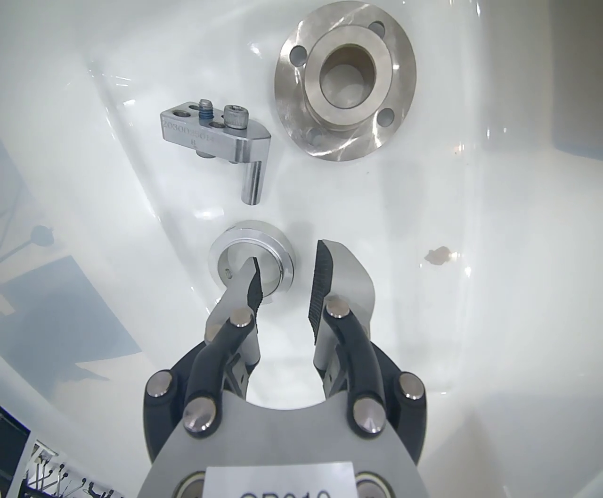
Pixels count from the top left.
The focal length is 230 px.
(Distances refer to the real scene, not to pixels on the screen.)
range the point at 385,120 to the point at 135,94 ... 126 mm.
farther object (the point at 333,25 | the point at 406,205) ... The point at 406,205.
estimated depth of the point at 527,291 ... 131 mm.
